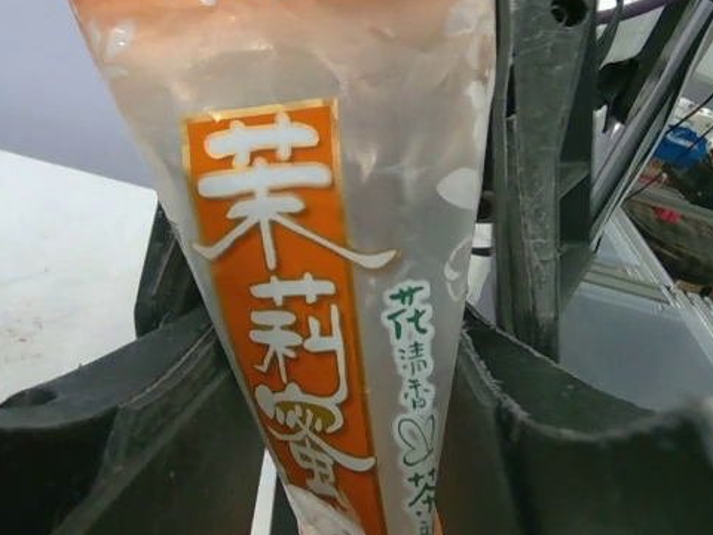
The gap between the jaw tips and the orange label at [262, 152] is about 69 mm.
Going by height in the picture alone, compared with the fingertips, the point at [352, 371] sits lower.
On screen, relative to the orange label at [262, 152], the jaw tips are lower.
